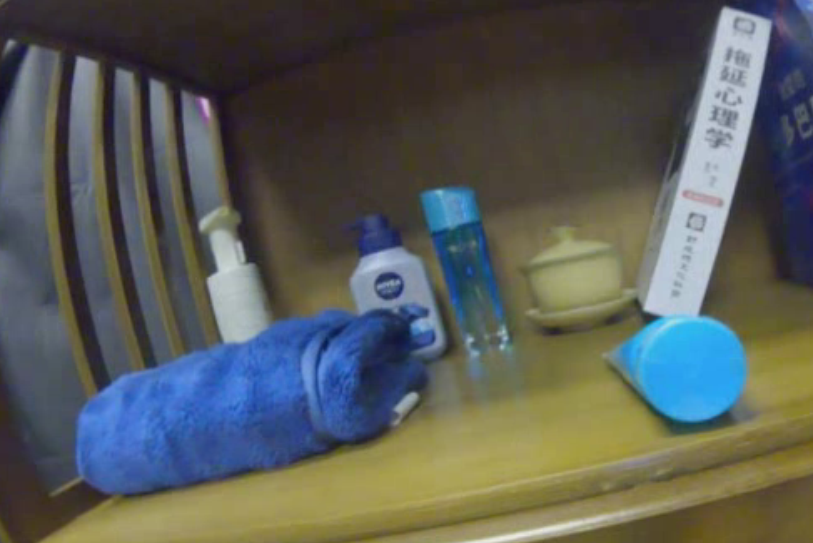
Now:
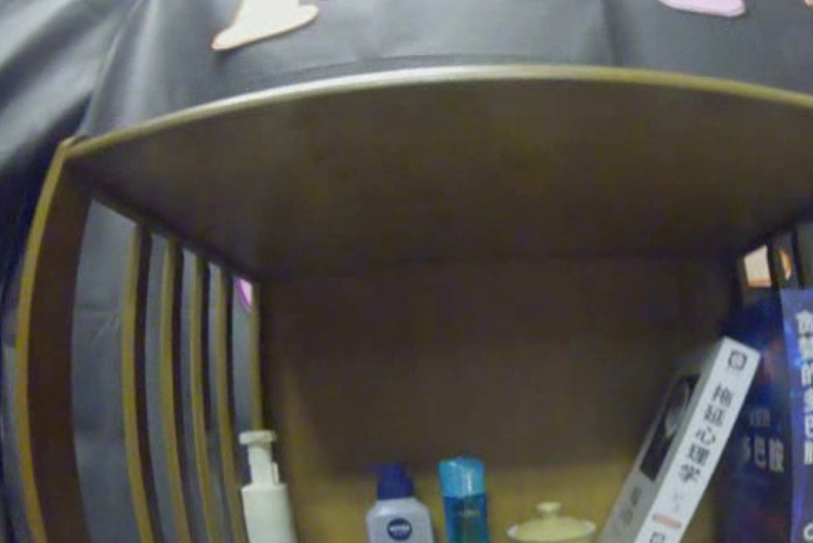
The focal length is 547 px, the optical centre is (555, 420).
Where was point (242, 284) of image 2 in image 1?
[196, 99]
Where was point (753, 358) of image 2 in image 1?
[763, 24]
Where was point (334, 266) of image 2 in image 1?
[286, 55]
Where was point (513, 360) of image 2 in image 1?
[499, 101]
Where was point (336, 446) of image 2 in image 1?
[319, 230]
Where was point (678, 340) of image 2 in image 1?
[687, 64]
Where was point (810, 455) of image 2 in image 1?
out of view
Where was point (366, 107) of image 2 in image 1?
out of view
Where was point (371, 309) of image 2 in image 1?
[334, 87]
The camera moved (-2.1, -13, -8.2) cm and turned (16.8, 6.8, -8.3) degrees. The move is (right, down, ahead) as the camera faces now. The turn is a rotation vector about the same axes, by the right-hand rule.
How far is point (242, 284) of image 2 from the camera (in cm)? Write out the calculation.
In image 1: (196, 99)
Lens distortion: too large to triangulate
Depth by eye ≈ 48.8 cm
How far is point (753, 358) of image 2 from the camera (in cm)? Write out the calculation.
In image 1: (763, 24)
Lens distortion: too large to triangulate
Depth by eye ≈ 40.2 cm
